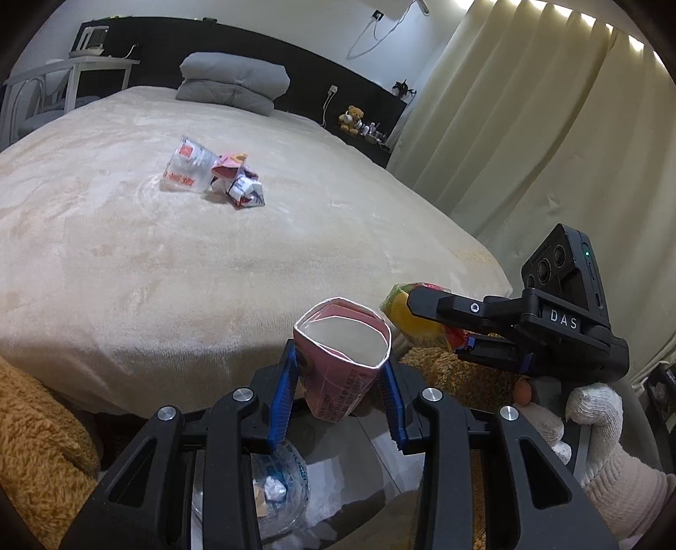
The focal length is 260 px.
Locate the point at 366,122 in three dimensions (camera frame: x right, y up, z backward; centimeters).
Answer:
(24.8, 147.8, -208.4)

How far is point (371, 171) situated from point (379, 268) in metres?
0.683

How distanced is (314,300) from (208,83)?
1.527 m

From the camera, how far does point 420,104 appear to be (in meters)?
1.770

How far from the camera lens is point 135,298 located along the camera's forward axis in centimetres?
17.9

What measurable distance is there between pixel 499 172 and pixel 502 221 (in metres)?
0.313

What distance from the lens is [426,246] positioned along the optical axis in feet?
1.787

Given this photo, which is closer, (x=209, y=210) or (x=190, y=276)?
(x=190, y=276)

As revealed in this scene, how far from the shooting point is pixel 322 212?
1.373 feet

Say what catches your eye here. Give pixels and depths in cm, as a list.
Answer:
- bed (220,270): 24.7 cm
- leftover wrappers (206,177): 31.4 cm

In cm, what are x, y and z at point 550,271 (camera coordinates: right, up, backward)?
(16.7, 0.9, -15.7)

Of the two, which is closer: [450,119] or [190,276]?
[190,276]

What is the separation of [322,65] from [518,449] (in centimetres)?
232.8

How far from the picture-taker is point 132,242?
0.657 ft

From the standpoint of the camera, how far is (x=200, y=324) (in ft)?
0.684

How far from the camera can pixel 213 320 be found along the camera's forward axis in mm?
217

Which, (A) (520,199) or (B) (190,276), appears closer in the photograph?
(B) (190,276)

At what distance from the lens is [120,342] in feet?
0.515
